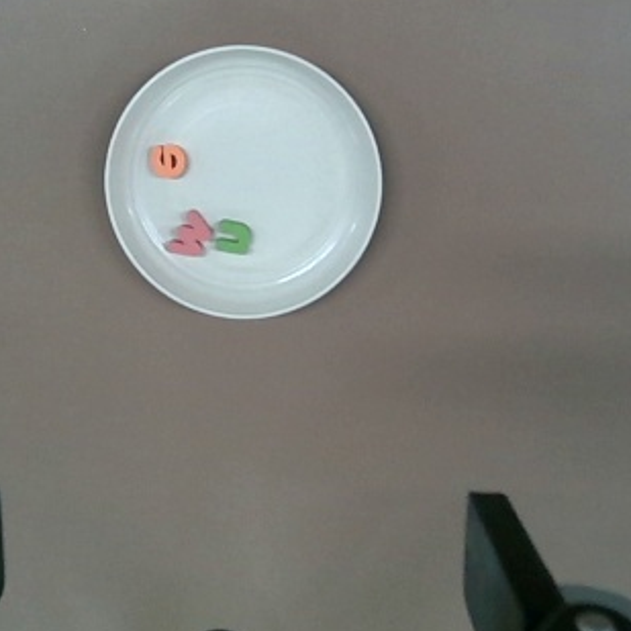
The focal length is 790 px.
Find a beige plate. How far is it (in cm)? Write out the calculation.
Location: (309, 119)
Endpoints: (105, 182), (382, 182)
Size in pixels = 382 - 105 = 277 px
Physical size ≈ 20.2 cm
Depth = focal length * physical size / size in pixels = 790 * 20.2 / 277 = 57.6 cm
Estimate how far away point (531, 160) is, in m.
0.587
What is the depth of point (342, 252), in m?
0.593
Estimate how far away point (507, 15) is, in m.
0.565
